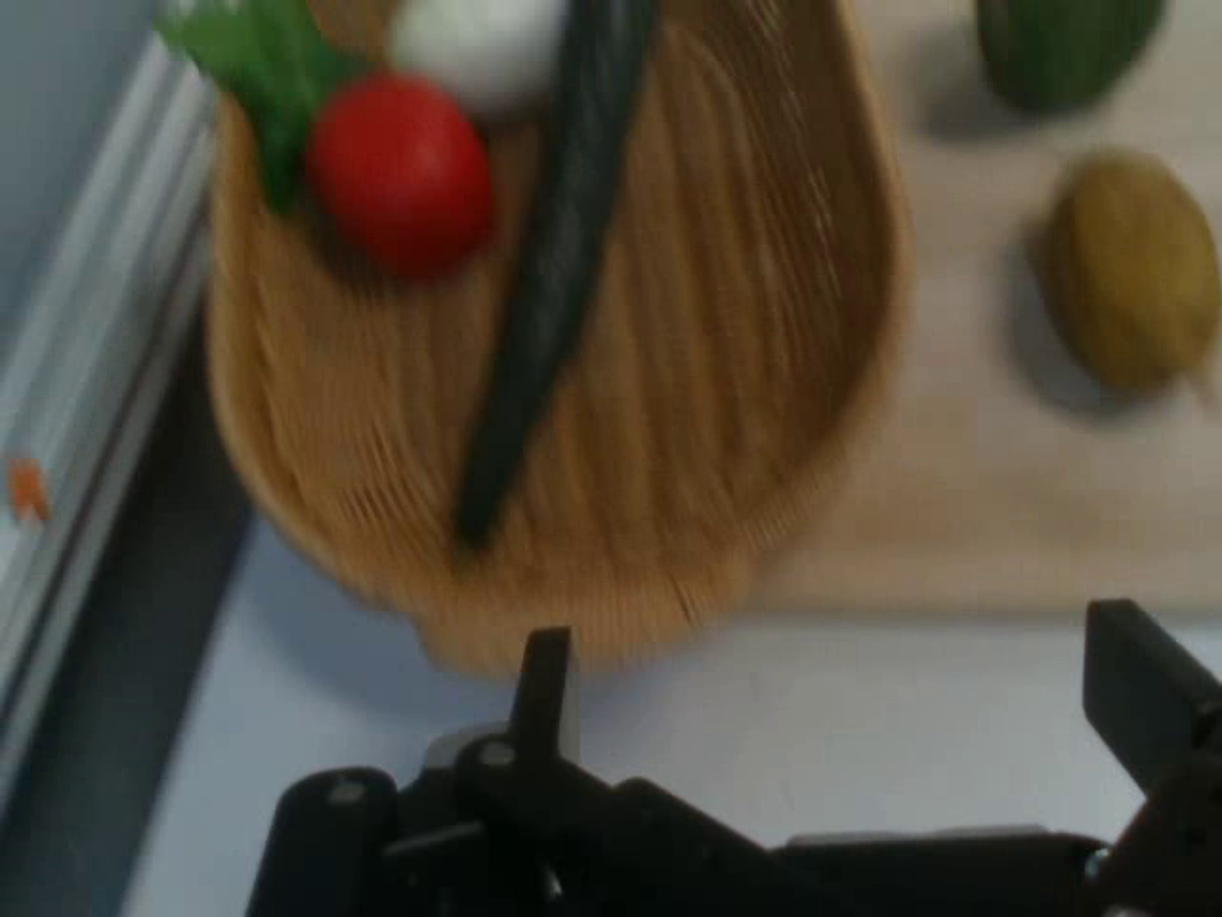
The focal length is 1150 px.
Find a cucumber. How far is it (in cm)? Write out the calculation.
Position in the image: (554, 270)
Edge pixels: (517, 264), (596, 282)
Size in pixels = sqrt((596 - 517)**2 + (282 - 264)**2) = 81 px
Real size ~ 3.3 cm
Distance = focal length * real size / size in pixels = 1150 * 3.3 / 81 = 46.9 cm
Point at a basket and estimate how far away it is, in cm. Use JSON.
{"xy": [764, 383], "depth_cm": 46.3}
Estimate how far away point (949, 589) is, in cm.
43.9
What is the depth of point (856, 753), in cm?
42.8
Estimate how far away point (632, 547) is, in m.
0.452
